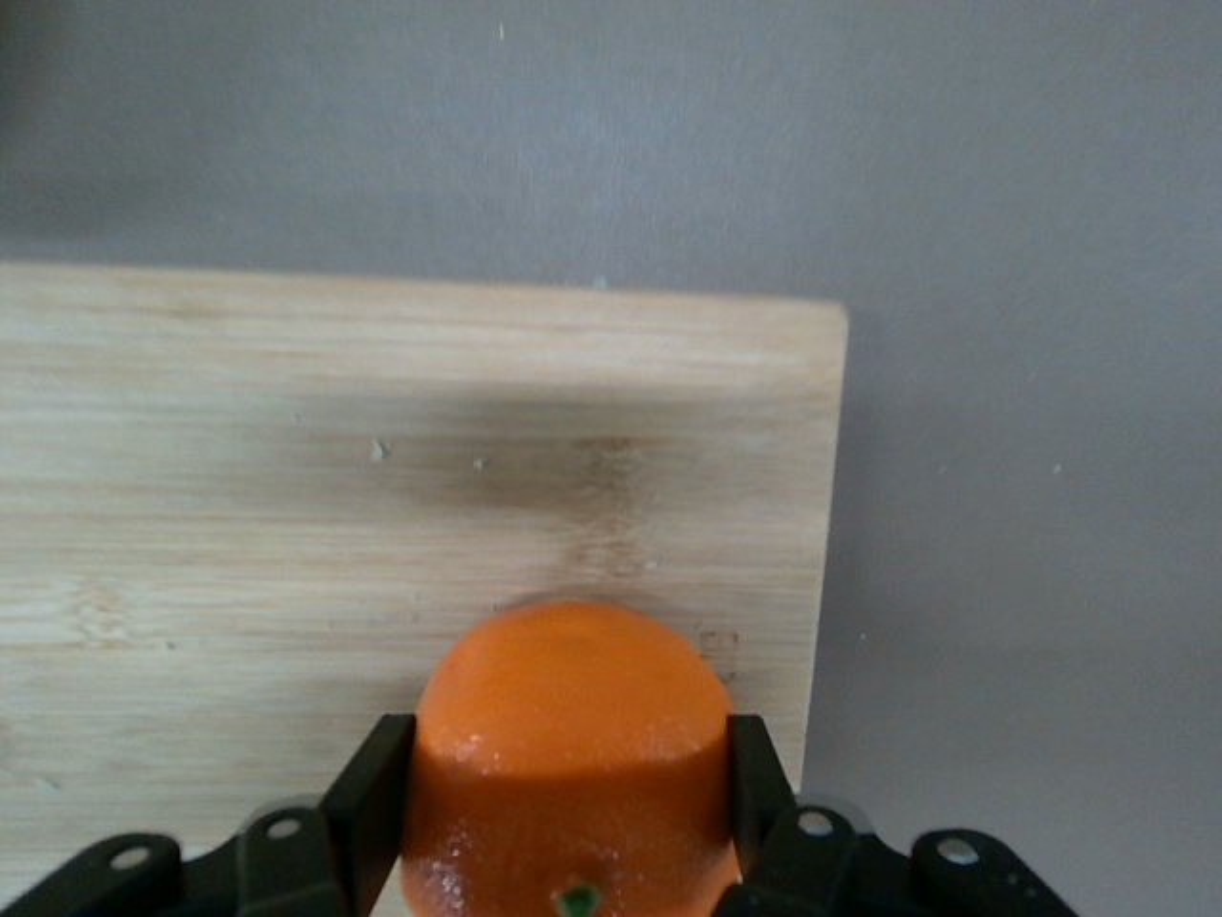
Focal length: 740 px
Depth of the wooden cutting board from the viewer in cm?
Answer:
17.6 cm.
